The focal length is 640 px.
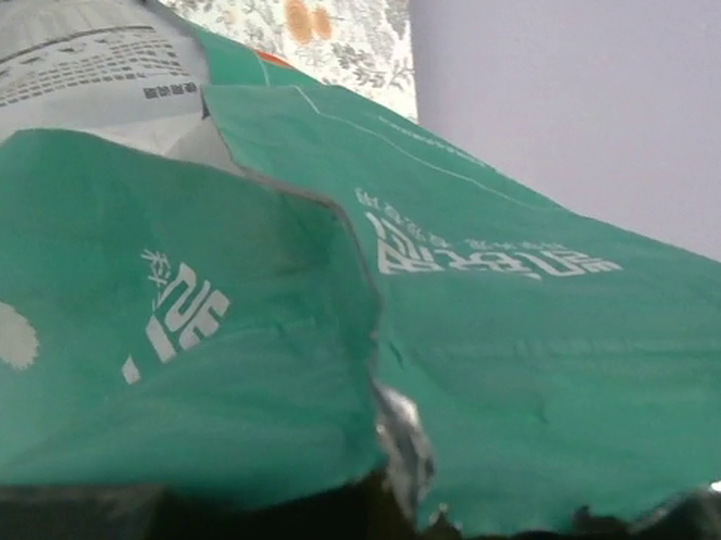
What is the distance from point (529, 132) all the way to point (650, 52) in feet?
0.53

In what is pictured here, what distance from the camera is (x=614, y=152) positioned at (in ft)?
2.37

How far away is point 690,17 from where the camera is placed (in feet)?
2.19

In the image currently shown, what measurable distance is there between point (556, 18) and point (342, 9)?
26.3 centimetres

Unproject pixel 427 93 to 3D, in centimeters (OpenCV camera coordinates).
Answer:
(8.8, -22.4, 82.1)

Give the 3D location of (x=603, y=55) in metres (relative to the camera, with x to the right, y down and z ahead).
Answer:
(0.280, -0.247, 0.714)

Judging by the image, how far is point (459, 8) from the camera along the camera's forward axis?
787 millimetres

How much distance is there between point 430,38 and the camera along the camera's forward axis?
809 mm

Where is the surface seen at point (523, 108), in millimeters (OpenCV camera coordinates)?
(198, -196, 766)

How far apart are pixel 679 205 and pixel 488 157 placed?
0.775 feet

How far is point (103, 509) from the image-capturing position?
0.04 meters

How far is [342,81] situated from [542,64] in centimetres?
26.4

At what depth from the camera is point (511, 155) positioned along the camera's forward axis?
0.78 meters

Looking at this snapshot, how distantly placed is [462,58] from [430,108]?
71 mm

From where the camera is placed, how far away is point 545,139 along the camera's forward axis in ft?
2.49

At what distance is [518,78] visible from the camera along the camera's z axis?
0.76m

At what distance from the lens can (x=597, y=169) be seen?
734 millimetres
